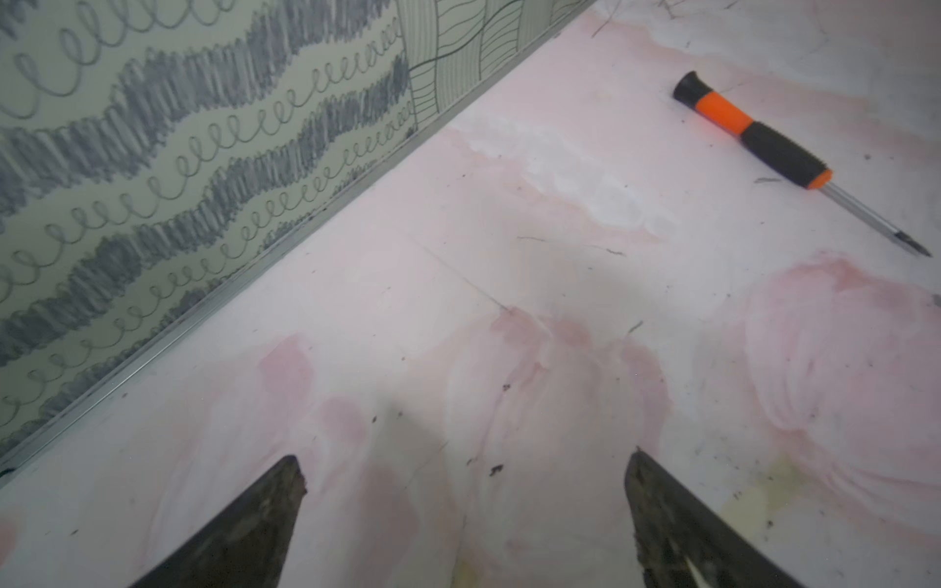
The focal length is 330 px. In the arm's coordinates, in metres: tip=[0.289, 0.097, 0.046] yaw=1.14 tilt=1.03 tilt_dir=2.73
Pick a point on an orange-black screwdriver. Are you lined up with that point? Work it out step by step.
Orange-black screwdriver: at (754, 132)
Where the gripper would land if lowered straight down: (467, 480)
Gap right in the image ≈ 0.168 m
Gap up in the image ≈ 0.164 m
Image right, in the arm's axes = (cos(yaw), sin(yaw)) = (cos(1.14), sin(1.14)) = (0.418, 0.909)
Image up, in the arm's axes = (-sin(yaw), cos(yaw)) = (-0.909, 0.418)
Move = gap right × image right + gap up × image up = 0.168 × (0.418, 0.909) + 0.164 × (-0.909, 0.418) = (-0.079, 0.221) m
New position = tip + move = (0.289, 0.097) + (-0.079, 0.221) = (0.210, 0.318) m
Distance to move = √((-0.079)² + 0.221²) = 0.235 m
Lined up (within 0.02 m)? 0.235 ≥ 0.02, so no
